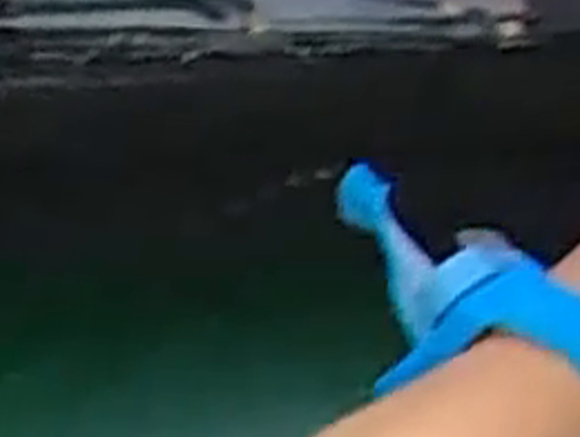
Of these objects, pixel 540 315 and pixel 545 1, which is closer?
pixel 540 315

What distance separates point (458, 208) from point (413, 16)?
55 mm

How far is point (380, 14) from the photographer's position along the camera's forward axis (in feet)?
1.271

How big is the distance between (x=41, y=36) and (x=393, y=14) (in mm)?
90

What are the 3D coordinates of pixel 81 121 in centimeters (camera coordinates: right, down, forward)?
(-5.3, -2.5, 38.8)

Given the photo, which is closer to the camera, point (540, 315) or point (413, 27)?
point (540, 315)

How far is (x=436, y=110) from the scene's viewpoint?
1.266 ft

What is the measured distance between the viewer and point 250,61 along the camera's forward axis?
37.4 centimetres

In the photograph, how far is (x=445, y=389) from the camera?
25.8cm

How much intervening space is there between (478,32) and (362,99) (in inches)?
1.29

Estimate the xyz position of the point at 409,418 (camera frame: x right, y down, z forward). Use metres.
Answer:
(0.019, 0.032, 0.250)

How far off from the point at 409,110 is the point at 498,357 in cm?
13.5

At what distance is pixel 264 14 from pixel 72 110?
55 mm

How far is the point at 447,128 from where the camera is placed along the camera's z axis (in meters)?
0.391

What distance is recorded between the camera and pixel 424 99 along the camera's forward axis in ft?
1.260

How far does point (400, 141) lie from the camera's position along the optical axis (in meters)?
0.395

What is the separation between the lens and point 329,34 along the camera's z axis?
0.379 m

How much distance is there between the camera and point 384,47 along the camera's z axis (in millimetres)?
376

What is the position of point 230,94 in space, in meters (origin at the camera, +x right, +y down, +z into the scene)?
(-0.015, -0.031, 0.381)

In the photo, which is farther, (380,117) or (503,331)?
(380,117)

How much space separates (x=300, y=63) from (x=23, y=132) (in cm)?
7.5
